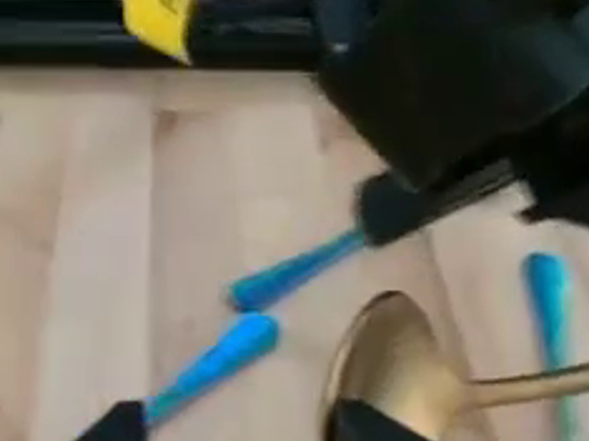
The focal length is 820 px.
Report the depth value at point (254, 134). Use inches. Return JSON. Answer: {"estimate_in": 18.0}
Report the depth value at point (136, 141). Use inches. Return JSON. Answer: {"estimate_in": 17.4}
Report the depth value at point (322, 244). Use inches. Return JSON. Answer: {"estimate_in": 15.6}
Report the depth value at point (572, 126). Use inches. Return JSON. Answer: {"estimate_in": 8.0}
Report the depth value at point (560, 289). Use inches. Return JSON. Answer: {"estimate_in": 15.5}
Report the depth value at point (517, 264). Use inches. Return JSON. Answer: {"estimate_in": 15.9}
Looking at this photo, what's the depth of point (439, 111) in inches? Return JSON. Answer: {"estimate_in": 6.8}
